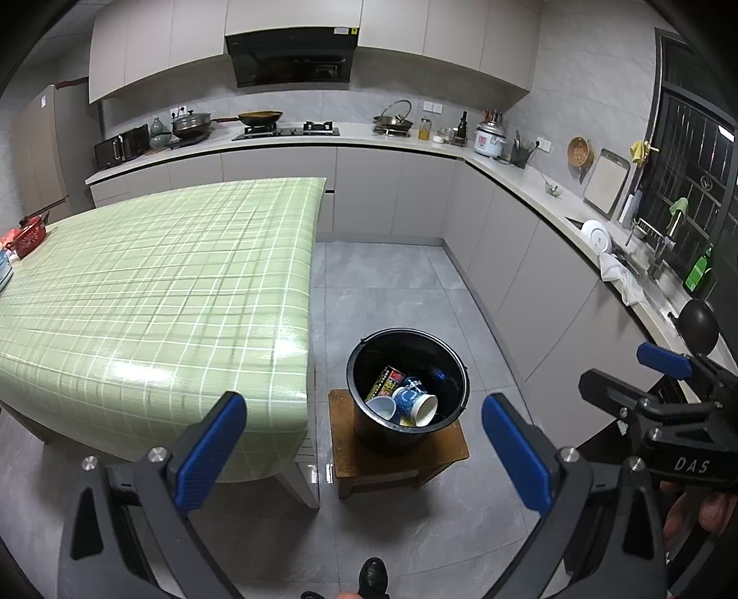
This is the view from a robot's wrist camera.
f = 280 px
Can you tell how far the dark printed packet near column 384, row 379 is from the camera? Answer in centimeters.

62.3 cm.

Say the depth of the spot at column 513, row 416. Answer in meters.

0.086 m.

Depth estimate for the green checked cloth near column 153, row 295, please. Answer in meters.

0.336 m.

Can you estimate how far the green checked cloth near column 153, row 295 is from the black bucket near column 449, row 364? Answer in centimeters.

56.6 cm.

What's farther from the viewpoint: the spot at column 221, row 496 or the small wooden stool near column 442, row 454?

The spot at column 221, row 496.

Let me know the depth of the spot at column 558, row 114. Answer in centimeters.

117.5 cm.

